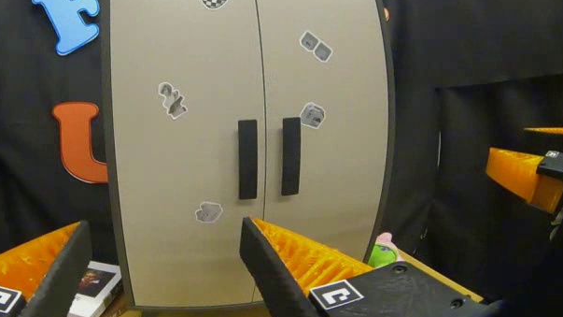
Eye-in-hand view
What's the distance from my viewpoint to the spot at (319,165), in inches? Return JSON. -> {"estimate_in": 21.9}
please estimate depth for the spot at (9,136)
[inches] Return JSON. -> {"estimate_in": 26.2}
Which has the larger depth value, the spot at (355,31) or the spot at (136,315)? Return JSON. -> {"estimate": "spot at (136,315)"}
